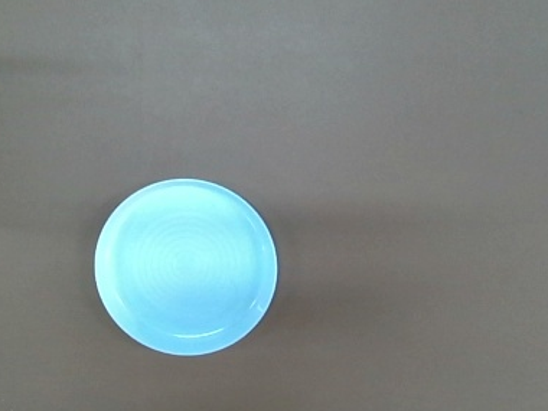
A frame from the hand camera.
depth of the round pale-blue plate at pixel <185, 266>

574 millimetres

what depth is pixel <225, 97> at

552 millimetres

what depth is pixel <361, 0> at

547 millimetres

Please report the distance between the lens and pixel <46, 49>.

534 millimetres

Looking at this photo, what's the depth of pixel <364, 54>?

555 millimetres

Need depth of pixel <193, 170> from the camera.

561 millimetres

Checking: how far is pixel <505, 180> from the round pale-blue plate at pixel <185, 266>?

333 millimetres

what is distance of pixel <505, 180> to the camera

583 millimetres

